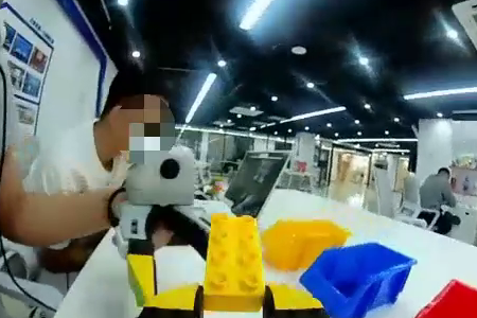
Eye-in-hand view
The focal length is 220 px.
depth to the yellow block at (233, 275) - 11 cm
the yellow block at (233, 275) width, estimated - 3 cm
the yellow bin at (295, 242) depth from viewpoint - 41 cm
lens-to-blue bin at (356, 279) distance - 35 cm
